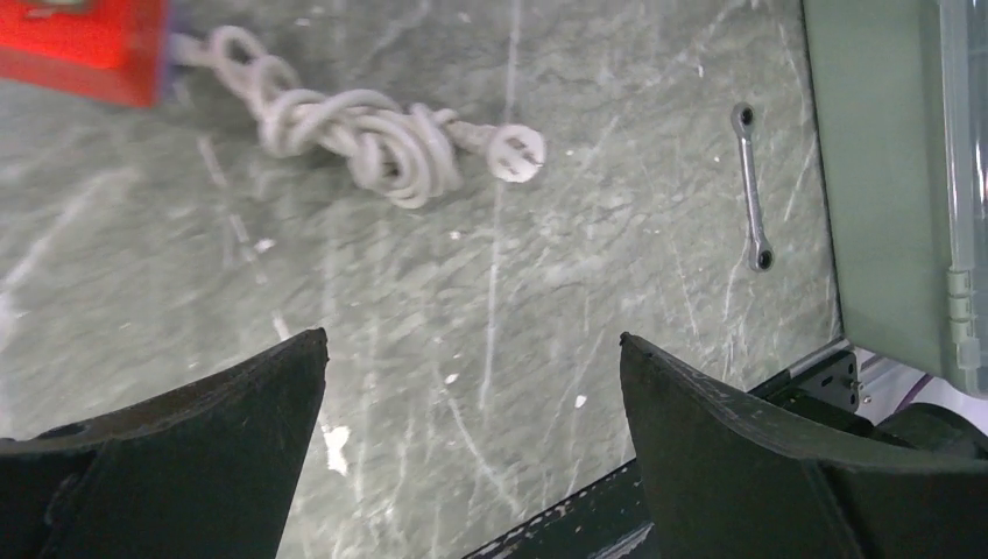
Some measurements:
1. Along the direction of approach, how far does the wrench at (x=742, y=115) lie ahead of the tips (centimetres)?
27.1cm ahead.
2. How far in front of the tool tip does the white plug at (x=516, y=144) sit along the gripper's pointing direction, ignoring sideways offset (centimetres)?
Still 16.5cm.
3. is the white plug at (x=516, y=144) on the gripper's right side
yes
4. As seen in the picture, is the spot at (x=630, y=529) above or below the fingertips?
In the picture, the spot at (x=630, y=529) is below the fingertips.
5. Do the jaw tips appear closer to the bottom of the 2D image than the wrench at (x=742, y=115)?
Yes.
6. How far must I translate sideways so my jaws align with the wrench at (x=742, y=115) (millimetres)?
200mm to the right to line up with the wrench at (x=742, y=115).
